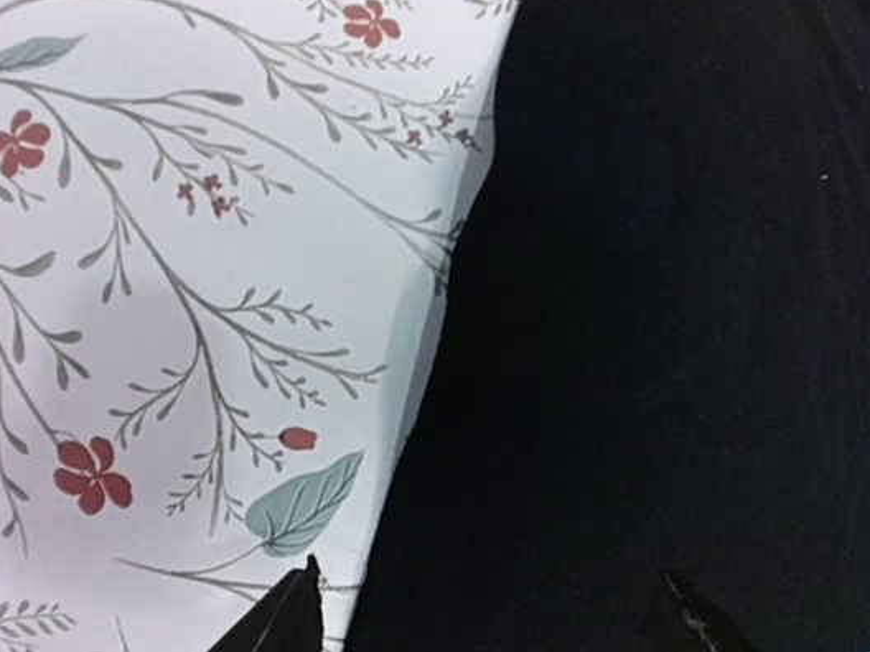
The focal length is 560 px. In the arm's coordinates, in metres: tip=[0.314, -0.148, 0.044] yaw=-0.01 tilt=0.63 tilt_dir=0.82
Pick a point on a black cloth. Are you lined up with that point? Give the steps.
Black cloth: pixel (724, 356)
Where the gripper would land if lowered straight down: (411, 528)
Error right in the image ≈ 0.108 m
Error up in the image ≈ 0.038 m
Image right, in the arm's axes = (cos(yaw), sin(yaw)) = (cos(-0.01), sin(-0.01)) = (1.000, -0.010)
Image up, in the arm's axes = (-sin(yaw), cos(yaw)) = (0.010, 1.000)
Move = error right · image right + error up · image up = 0.108 · (1.000, -0.010) + 0.038 · (0.010, 1.000) = (0.108, 0.037) m
Target = tip + move = (0.314, -0.148) + (0.108, 0.037) = (0.422, -0.111) m
Length of the move = √(0.108² + 0.037²) = 0.114 m
Lined up (within 0.02 m)? 0.114 ≥ 0.02, so no
